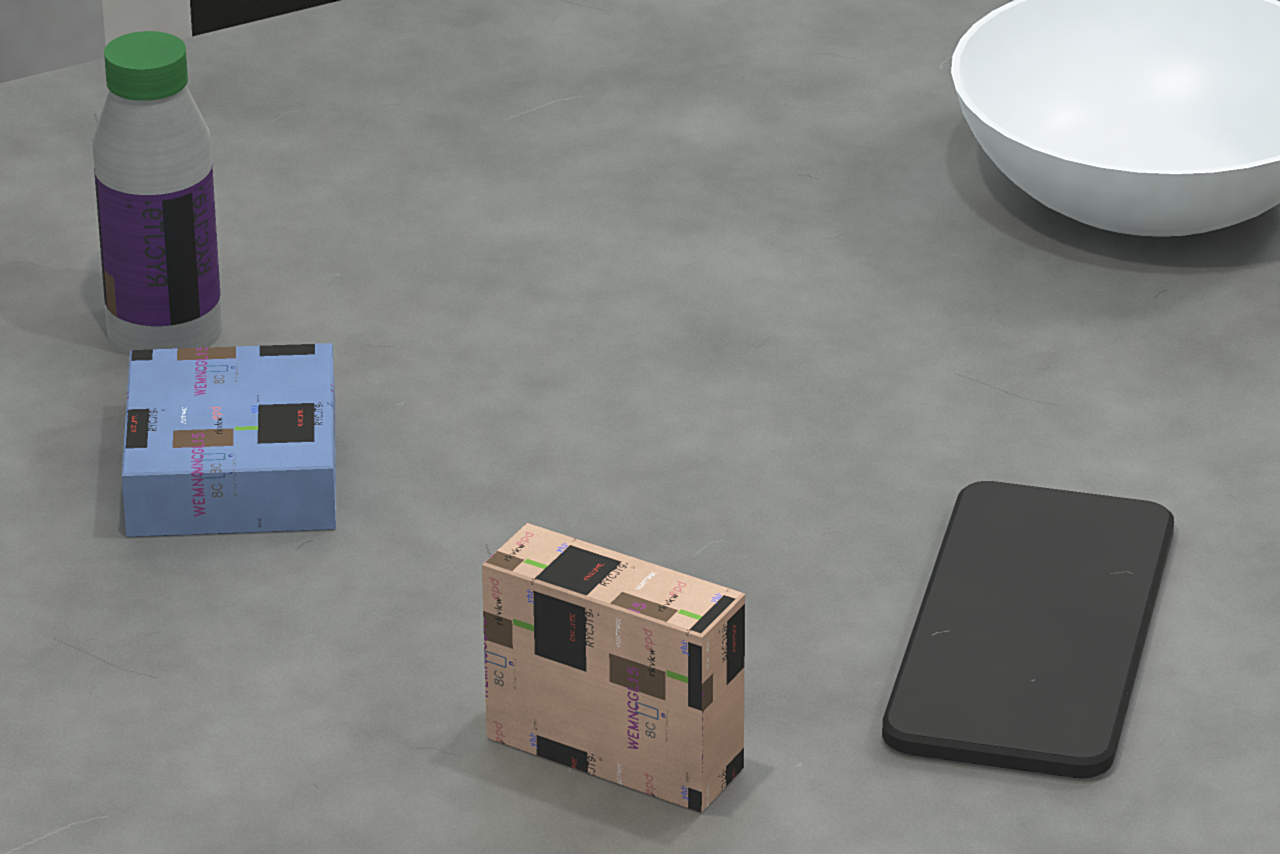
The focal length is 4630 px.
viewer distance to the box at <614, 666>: 1.50 m
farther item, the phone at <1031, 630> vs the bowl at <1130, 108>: the bowl
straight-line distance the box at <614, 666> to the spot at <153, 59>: 0.34 m
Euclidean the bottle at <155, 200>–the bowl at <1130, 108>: 0.42 m
